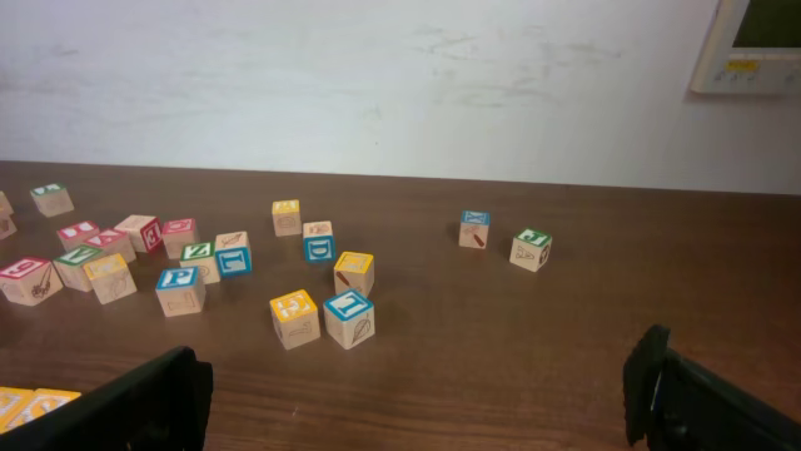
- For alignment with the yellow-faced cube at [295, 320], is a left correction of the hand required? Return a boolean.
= True
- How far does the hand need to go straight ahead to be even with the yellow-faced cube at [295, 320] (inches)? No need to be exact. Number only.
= 7
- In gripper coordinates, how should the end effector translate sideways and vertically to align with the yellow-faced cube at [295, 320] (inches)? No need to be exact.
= 3 left, 5 down
